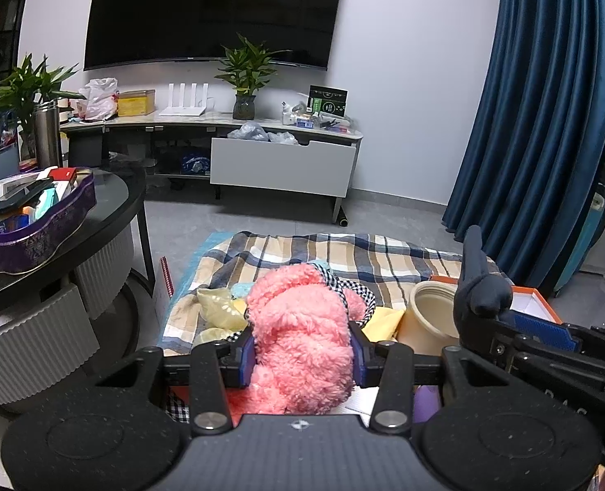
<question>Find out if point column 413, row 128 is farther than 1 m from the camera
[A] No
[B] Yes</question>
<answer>B</answer>
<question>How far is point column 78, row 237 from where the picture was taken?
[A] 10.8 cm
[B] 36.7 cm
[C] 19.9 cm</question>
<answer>B</answer>
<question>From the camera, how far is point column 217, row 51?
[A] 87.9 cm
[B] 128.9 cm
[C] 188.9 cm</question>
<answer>B</answer>
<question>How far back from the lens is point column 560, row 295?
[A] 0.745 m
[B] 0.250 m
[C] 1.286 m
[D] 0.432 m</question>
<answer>C</answer>
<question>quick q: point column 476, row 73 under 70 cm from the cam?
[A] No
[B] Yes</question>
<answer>A</answer>
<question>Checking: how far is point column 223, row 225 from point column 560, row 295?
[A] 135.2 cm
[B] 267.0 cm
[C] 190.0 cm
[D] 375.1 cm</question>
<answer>C</answer>
